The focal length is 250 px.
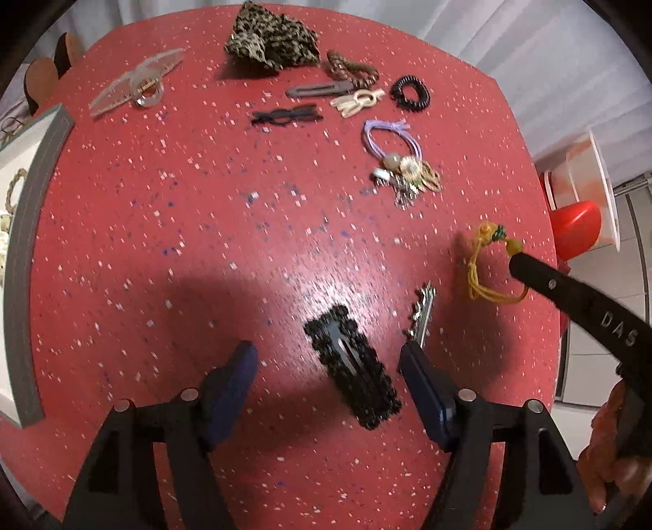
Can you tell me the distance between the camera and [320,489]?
0.411 ft

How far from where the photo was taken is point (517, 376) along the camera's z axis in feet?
0.591

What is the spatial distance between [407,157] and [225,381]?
0.176m

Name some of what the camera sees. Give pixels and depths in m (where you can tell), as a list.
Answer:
- grey-rimmed white tray (25,261)
- red speckled table (204,228): 0.137 m
- leopard scrunchie (271,41)
- purple elastic (387,137): 0.180 m
- black spiral tie (410,92)
- black lace-edged snap clip (353,367)

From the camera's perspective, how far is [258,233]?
14.4cm

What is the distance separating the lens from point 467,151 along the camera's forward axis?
0.676 ft

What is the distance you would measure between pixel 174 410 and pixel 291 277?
98 mm

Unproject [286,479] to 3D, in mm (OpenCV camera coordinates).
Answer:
(-27, 128, 122)

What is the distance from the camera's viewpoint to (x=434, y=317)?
163mm

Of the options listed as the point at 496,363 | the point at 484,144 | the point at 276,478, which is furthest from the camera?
the point at 484,144

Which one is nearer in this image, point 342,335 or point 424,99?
point 342,335

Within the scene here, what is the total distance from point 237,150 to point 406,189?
0.123 m

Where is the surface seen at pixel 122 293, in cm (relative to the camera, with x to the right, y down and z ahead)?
(-12.8, 0.9, 11.7)

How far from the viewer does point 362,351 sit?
0.460 ft

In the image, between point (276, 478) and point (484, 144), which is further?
point (484, 144)

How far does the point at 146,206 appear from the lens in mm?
129

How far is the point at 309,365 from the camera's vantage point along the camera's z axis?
0.455 feet

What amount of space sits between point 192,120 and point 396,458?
292 mm
